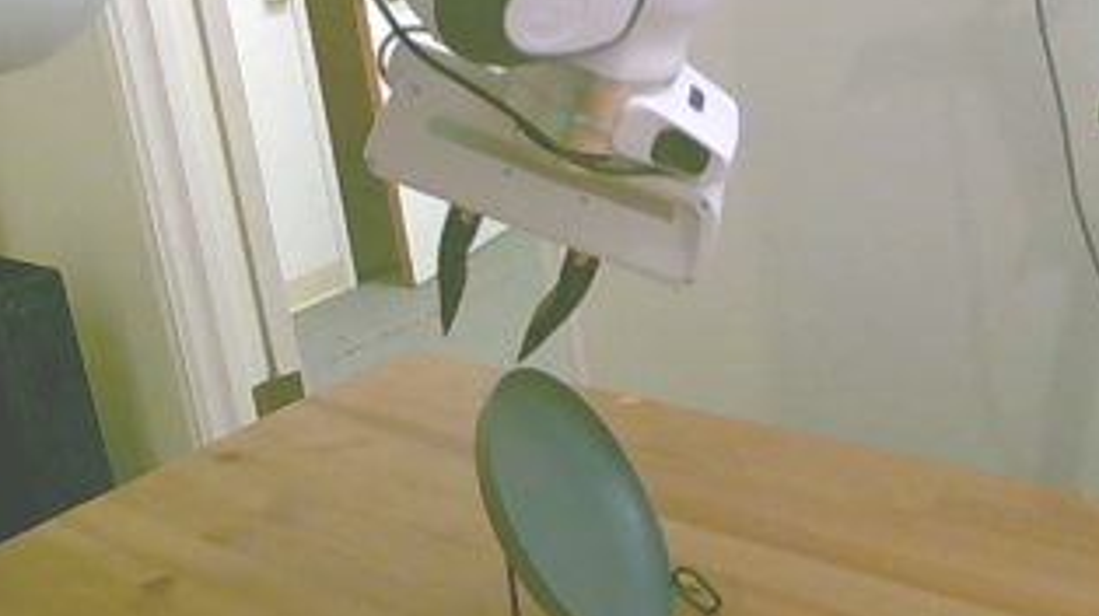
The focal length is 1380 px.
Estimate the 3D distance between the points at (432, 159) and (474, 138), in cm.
2.7
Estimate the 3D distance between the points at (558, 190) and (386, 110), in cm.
10.2
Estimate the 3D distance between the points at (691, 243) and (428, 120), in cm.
15.7
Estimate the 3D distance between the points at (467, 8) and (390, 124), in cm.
16.9
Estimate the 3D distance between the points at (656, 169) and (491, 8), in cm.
16.7
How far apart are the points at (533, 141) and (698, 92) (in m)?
0.09
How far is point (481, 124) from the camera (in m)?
0.74
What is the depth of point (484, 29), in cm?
59.3
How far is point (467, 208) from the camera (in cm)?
77.1
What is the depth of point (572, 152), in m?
0.72
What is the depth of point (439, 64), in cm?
72.7
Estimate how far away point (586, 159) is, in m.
0.72
